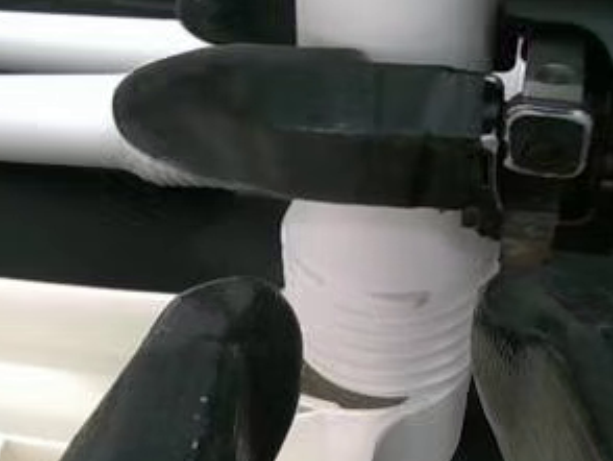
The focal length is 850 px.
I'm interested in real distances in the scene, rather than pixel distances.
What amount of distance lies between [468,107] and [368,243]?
0.04 meters

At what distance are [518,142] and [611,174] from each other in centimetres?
2.1

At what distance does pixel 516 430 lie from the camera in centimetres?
8.3

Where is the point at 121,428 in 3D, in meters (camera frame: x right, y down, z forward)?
(-0.015, 0.016, 0.066)

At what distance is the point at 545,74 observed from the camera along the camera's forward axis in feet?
0.45

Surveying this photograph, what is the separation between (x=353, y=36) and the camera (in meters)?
0.15

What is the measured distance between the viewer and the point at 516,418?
83mm

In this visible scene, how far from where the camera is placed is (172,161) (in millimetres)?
164

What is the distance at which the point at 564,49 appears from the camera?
14.0cm

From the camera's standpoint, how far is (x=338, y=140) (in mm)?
139

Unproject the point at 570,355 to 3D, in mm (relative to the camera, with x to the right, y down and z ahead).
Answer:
(23, 11, 72)

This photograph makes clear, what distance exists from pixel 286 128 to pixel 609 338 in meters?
0.08

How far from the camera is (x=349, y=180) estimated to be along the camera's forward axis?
0.14 metres

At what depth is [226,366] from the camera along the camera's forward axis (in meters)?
0.07

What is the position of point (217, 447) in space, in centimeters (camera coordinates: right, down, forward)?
(-0.7, 1.7, 6.5)

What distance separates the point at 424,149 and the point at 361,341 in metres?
0.07

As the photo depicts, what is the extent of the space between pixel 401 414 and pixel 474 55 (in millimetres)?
94

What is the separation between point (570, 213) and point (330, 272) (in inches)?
2.15
